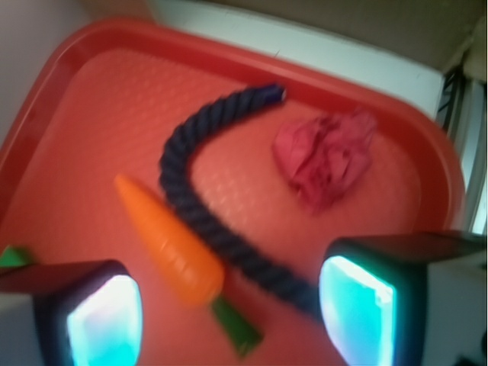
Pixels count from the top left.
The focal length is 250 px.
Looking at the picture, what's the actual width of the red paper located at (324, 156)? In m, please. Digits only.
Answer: 0.050
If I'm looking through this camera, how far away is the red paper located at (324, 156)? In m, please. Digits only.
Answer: 0.119
